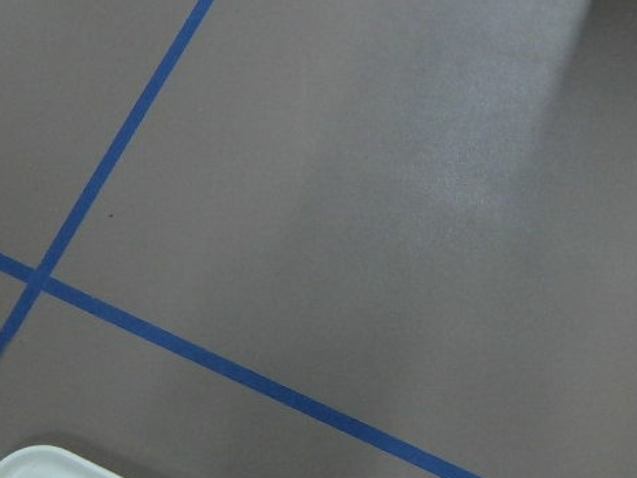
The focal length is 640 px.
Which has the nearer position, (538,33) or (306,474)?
(306,474)

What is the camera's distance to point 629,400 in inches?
15.35

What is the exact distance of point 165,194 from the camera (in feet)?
1.41

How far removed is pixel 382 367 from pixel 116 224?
19.7cm

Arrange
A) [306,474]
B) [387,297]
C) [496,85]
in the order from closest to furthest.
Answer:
[306,474] < [387,297] < [496,85]

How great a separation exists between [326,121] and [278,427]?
205 millimetres

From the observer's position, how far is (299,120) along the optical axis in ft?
1.44

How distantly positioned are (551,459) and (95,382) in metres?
0.28

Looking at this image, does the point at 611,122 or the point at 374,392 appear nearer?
the point at 374,392

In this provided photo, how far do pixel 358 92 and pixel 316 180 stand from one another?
71 millimetres

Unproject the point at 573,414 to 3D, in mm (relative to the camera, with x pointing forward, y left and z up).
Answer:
(389, -158, -109)

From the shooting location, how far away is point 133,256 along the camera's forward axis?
41.9cm

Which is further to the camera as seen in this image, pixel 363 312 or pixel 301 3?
pixel 301 3

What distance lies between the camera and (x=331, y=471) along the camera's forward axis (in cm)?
38.4

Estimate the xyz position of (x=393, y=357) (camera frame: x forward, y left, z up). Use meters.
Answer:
(0.400, -0.047, -0.075)

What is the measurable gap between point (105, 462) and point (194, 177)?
0.19 metres

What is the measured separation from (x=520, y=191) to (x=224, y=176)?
20.0 cm

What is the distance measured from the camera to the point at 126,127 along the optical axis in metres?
0.44

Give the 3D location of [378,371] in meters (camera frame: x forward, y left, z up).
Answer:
(0.398, -0.038, -0.083)

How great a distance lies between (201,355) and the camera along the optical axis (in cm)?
40.2

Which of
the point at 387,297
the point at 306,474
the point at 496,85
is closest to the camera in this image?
the point at 306,474

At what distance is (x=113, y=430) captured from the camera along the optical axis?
1.286 ft

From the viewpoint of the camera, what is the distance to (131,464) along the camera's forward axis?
0.39 meters
